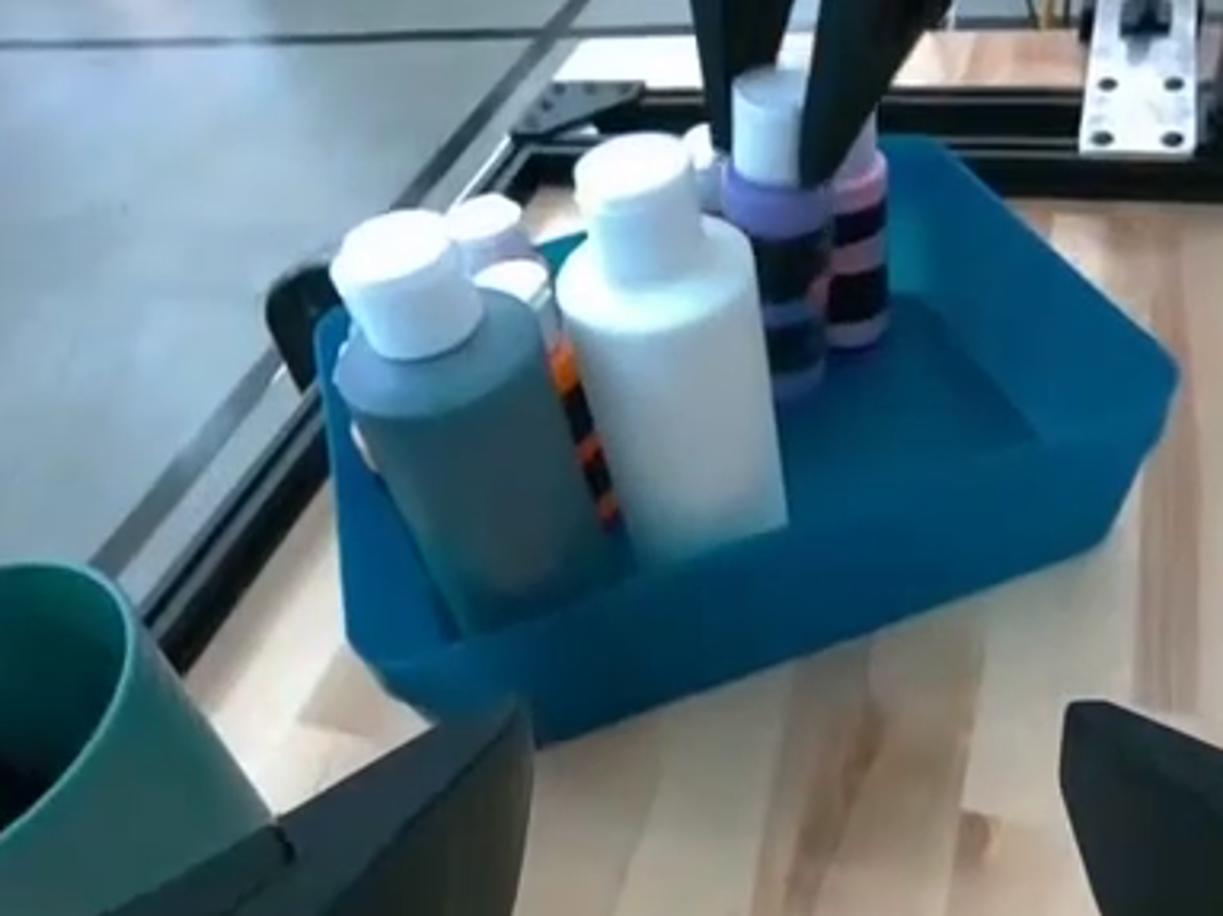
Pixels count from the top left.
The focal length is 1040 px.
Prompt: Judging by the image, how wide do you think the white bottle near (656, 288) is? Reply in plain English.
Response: To grasp the white bottle near (656, 288), the gripper must open about 4.5 centimeters.

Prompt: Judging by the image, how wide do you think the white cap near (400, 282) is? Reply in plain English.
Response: To grasp the white cap near (400, 282), the gripper must open about 2.6 centimeters.

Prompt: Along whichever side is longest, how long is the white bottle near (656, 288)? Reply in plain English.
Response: The real-world length of the white bottle near (656, 288) comes to approximately 11.3 centimeters.

